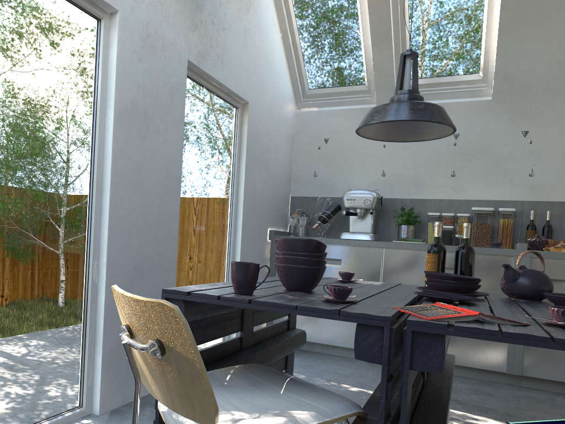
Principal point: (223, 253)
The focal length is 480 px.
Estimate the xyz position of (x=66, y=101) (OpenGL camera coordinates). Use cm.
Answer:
(-75, 74, -235)

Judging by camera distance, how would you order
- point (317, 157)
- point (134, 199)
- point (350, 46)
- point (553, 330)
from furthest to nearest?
point (317, 157) > point (350, 46) > point (134, 199) > point (553, 330)

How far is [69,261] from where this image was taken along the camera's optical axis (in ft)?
7.98

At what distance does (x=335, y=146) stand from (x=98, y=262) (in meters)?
3.12

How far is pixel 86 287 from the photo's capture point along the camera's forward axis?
2.54 metres

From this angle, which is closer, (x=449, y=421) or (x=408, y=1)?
(x=449, y=421)

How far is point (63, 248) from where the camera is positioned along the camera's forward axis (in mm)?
2391

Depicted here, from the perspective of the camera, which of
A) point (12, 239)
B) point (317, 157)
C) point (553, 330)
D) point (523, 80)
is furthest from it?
point (317, 157)

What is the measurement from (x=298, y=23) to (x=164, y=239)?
9.14 feet

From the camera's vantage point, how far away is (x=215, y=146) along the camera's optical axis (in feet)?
12.1

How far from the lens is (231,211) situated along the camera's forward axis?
4.00m

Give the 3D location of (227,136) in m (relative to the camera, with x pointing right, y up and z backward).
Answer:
(0.05, 0.94, -3.86)

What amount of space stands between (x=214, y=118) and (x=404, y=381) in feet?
9.00

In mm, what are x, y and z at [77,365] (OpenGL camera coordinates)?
(-768, -589, -2528)

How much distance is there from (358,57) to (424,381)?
11.7ft

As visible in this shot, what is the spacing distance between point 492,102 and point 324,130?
1490 millimetres

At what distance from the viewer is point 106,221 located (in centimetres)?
254

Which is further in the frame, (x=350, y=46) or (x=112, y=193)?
(x=350, y=46)

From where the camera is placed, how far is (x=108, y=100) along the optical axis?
2534 mm

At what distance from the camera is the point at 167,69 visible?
2.93m

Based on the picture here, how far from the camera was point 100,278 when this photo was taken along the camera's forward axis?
256 centimetres

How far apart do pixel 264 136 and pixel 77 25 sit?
7.32 feet

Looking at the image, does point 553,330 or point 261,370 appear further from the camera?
point 261,370
